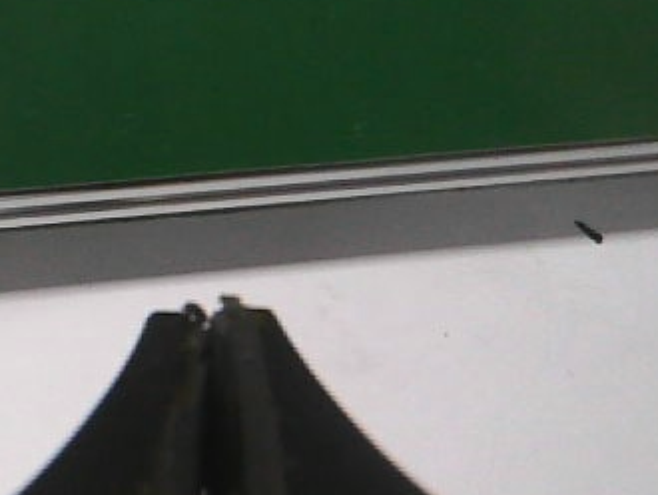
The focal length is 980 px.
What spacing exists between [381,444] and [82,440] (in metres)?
0.287

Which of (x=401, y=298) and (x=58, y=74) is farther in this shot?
(x=401, y=298)

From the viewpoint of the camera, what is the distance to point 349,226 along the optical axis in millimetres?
407

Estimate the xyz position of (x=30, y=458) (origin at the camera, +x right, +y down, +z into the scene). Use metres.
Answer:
(-0.103, 0.073, 0.337)

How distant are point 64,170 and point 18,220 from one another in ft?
0.076

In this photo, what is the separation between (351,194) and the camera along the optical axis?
35.1cm

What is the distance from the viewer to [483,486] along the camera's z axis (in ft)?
1.206

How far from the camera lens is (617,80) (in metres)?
0.376

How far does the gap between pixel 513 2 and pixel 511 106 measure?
0.051 m

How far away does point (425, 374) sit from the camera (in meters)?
0.383

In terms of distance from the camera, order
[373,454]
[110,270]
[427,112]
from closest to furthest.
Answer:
[373,454], [427,112], [110,270]

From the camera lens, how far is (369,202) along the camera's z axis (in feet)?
1.359

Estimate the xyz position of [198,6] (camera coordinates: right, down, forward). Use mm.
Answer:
(-48, -90, 357)

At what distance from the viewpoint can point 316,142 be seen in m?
0.337

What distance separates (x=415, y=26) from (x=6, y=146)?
6.27 inches

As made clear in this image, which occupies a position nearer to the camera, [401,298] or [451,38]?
[451,38]

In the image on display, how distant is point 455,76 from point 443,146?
33 millimetres

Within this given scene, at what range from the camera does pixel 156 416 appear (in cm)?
9.2

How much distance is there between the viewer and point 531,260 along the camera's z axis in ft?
1.365

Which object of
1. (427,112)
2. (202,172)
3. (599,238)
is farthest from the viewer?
(599,238)

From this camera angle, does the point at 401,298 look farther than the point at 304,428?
Yes

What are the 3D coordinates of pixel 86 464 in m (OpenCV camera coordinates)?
(-0.020, 0.018, 0.083)

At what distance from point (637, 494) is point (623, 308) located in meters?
0.073
